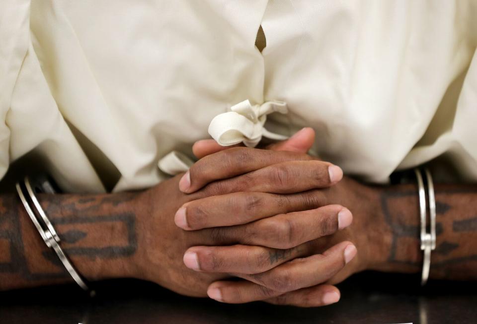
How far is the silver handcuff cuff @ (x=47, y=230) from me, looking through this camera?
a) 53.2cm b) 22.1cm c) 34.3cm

a)

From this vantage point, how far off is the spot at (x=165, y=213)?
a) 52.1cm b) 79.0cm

a)

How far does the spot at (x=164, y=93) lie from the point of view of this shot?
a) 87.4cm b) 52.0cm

b)

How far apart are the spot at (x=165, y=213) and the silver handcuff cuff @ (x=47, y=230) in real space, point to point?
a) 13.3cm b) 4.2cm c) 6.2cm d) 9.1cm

d)

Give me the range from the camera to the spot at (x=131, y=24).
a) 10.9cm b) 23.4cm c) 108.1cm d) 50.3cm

d)

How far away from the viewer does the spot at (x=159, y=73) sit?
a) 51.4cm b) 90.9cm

a)

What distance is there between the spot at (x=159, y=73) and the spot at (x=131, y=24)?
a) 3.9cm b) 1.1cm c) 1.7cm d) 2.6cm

a)

